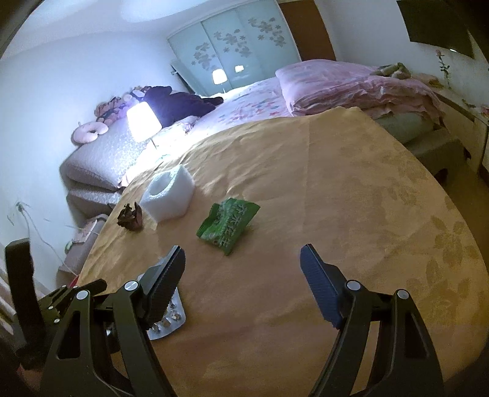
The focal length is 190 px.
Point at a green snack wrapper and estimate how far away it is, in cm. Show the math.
Pixel: (228, 218)
Edge pixels: (212, 242), (240, 199)
Span in pixels = √((240 − 212)² + (242 − 199)²) = 51 px
True span ≈ 5.3 cm
Depth = focal length × true span ÷ span in pixels = 190 × 5.3 ÷ 51 = 19.7 cm
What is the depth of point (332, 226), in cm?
16.4
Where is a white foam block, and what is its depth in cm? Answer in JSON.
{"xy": [167, 197], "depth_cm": 23.6}
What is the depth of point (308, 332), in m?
0.106
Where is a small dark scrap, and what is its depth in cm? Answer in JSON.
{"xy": [130, 219], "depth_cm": 27.0}
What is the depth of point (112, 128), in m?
1.191
